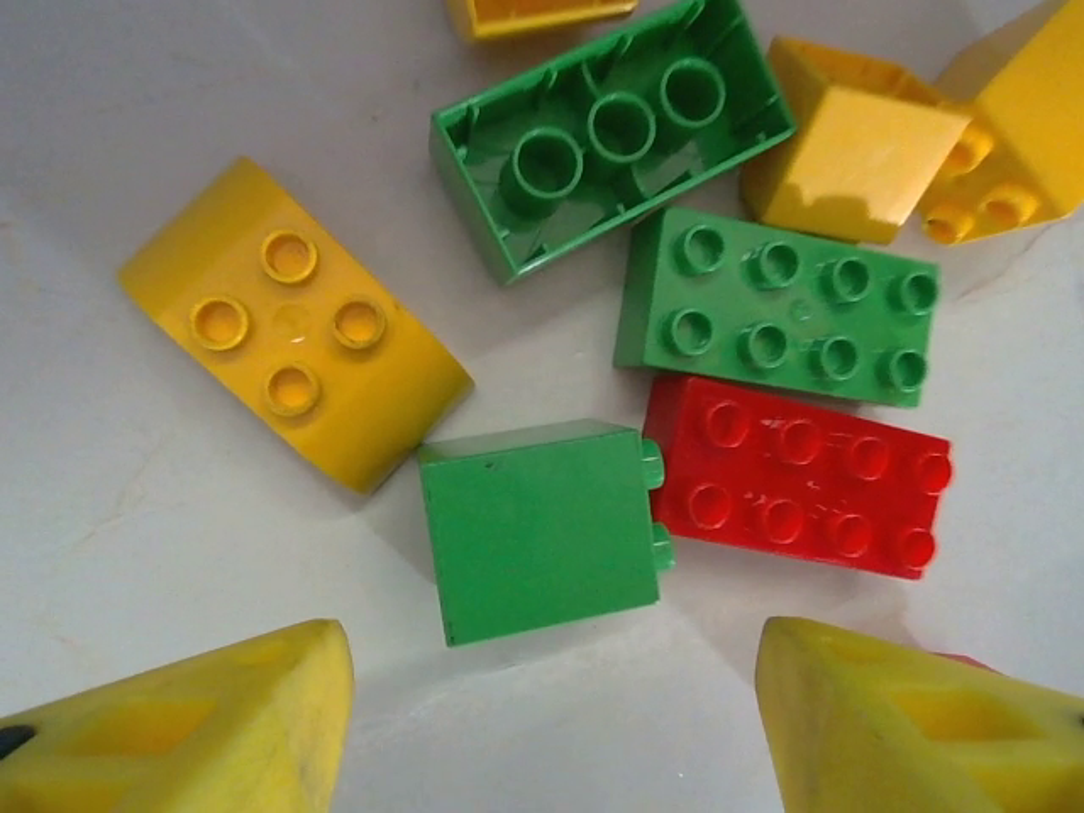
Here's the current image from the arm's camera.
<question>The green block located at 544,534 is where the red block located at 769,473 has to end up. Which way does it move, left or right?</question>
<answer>left</answer>
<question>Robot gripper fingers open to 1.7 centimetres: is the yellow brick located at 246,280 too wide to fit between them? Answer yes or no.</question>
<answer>yes</answer>
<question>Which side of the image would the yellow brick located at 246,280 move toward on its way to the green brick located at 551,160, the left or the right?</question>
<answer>right</answer>
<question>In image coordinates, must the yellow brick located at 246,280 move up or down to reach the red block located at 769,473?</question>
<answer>down</answer>
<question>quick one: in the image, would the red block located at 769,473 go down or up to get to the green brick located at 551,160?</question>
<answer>up</answer>
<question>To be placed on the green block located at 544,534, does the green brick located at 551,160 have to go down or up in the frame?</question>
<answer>down</answer>
